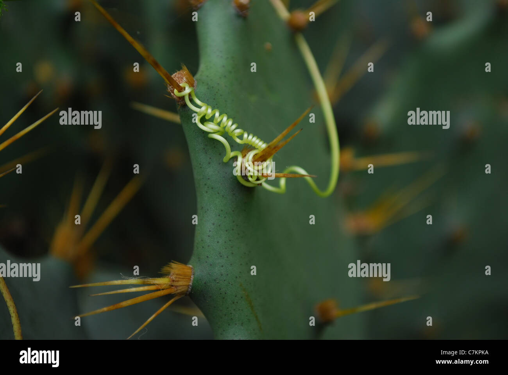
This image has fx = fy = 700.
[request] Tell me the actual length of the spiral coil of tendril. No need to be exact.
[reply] Roughly 5cm at its longest.
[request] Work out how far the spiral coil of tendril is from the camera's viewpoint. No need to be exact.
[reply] Its depth is about 20cm.
